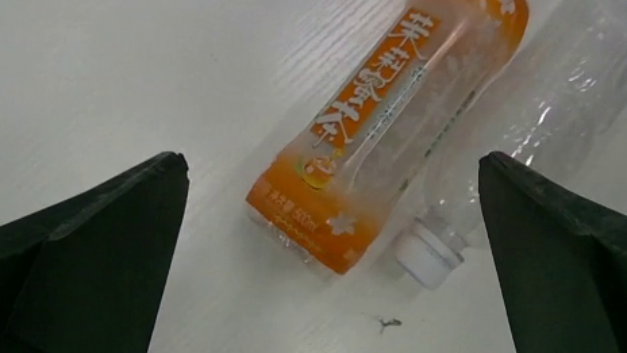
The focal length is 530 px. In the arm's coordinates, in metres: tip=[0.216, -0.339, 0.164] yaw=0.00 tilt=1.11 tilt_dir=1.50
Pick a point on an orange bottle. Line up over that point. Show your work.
Orange bottle: at (330, 190)
Spot straight below the gripper: (314, 182)
Gap right in the image ≈ 0.007 m
Gap up in the image ≈ -0.003 m
Image right, in the arm's axes = (cos(yaw), sin(yaw)) = (cos(0.00), sin(0.00)) = (1.000, 0.000)
Image up, in the arm's axes = (-sin(yaw), cos(yaw)) = (0.000, 1.000)
Move = gap right · image right + gap up · image up = 0.007 · (1.000, 0.000) + (-0.003) · (0.000, 1.000) = (0.007, -0.003) m
New position = tip + move = (0.216, -0.339) + (0.007, -0.003) = (0.223, -0.342) m
Distance to move = √(0.007² + (-0.003)²) = 0.008 m
Lined up to begin with (within 0.02 m)? 0.008 < 0.02, so yes
